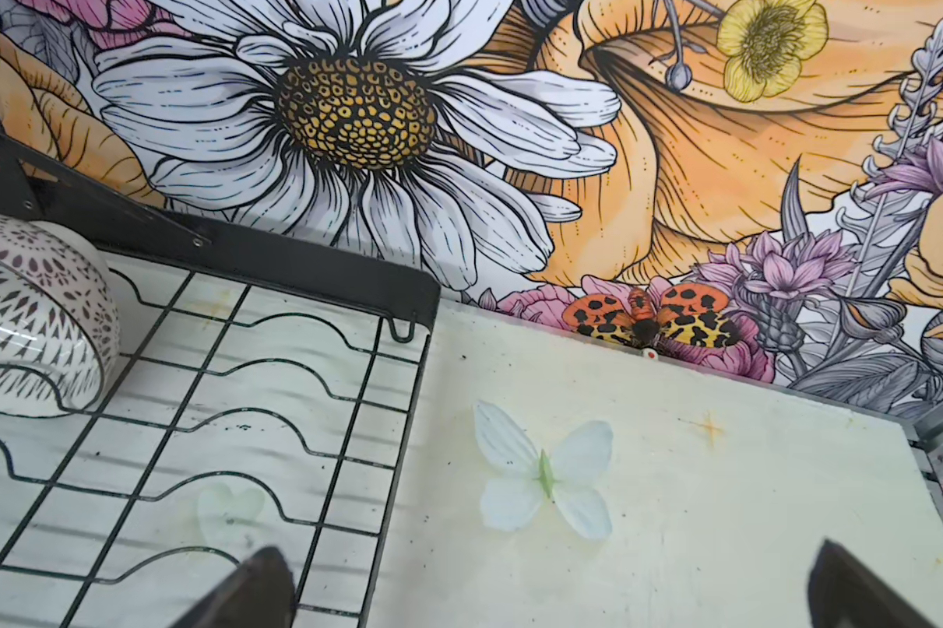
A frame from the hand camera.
**Question:** Is the hand placed to the left of the dish rack at (20, 542)?
a) No
b) Yes
**Answer:** a

**Question:** Looking at this image, if the gripper moves 210 millimeters forward, will the fingertips stop short of the dish rack at (20, 542)?
a) No
b) Yes
**Answer:** a

